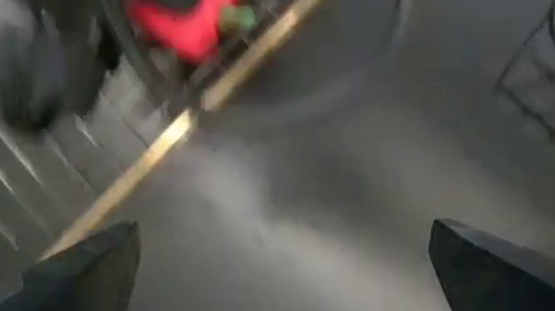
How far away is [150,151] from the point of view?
32.5 cm

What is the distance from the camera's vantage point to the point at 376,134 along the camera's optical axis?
30.8 centimetres

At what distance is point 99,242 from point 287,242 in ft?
0.768

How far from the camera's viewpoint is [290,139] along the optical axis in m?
0.314

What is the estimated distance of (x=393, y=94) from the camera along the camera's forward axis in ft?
1.008

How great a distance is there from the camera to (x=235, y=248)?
31.6cm

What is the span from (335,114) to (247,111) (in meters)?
0.066

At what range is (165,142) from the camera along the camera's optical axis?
324mm

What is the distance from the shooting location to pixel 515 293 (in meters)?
0.079

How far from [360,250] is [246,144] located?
11.7 cm

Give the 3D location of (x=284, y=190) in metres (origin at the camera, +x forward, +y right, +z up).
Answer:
(0.313, 0.005, -0.027)

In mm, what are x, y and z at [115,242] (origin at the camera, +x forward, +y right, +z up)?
(89, -36, -19)

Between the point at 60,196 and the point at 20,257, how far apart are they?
6.4 cm

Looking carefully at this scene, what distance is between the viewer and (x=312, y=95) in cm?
31.3

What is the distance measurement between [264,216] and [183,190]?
67 mm

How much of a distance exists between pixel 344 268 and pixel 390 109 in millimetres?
122

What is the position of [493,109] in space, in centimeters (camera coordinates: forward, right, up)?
(30.0, 15.2, 3.2)

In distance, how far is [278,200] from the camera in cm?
31.4
